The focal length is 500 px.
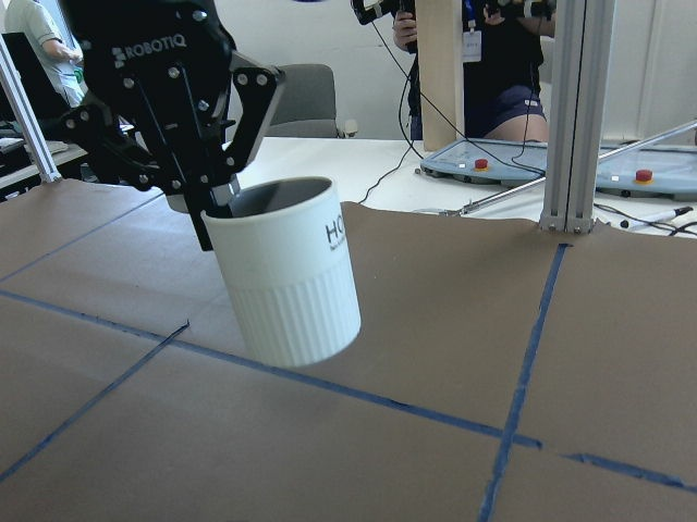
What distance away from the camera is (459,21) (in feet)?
4.155

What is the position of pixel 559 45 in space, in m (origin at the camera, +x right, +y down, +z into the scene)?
(0.245, -0.251, 0.589)

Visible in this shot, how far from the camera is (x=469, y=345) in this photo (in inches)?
20.95

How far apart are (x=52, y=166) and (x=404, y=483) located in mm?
1225

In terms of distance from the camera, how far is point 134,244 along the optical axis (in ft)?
2.863

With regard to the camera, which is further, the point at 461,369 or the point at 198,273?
the point at 198,273

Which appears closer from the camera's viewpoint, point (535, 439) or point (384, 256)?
point (535, 439)

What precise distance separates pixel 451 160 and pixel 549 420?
2.932 feet

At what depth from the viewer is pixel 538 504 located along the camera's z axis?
14.50 inches

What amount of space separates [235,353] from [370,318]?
16.0 cm

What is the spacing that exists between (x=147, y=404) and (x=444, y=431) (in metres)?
0.300

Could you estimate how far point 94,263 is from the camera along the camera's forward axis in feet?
2.703

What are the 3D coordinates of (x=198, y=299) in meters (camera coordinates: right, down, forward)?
(-0.205, 0.055, 0.682)

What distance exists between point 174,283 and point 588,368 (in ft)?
1.794

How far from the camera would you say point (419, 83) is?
4.481ft

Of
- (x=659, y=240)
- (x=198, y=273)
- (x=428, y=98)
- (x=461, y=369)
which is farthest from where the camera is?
(x=428, y=98)

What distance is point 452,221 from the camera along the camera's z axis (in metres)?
0.794

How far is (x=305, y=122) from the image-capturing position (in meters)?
2.320

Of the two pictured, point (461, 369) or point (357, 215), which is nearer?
point (461, 369)

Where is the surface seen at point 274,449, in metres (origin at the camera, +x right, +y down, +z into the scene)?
(-0.066, 0.168, 0.442)

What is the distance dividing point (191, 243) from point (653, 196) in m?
0.872

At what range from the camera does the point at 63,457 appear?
0.464 metres

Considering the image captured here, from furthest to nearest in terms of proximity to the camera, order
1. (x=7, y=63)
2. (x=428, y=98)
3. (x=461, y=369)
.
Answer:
1. (x=428, y=98)
2. (x=7, y=63)
3. (x=461, y=369)
